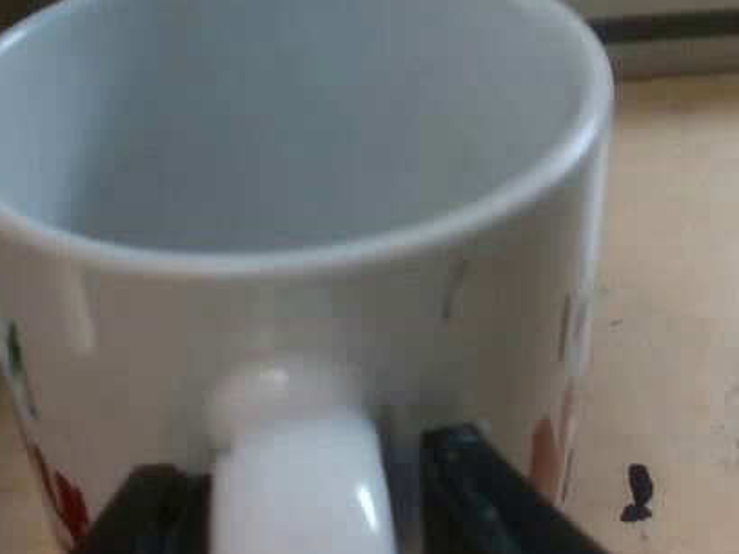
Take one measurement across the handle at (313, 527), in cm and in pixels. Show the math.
Physical size: about 1.5 cm
Edge pixels: (211, 527), (393, 527)
Size in the image = 393 - 211 = 182 px
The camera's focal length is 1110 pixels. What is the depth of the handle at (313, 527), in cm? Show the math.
Distance = focal length * physical size / size in the image = 1110 * 1.5 / 182 = 9.1 cm
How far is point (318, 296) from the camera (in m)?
0.10
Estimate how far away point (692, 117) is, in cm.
28.8
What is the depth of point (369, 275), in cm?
10.6
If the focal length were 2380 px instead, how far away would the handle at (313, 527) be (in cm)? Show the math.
Distance = focal length * physical size / size in the image = 2380 * 1.5 / 182 = 19.6 cm
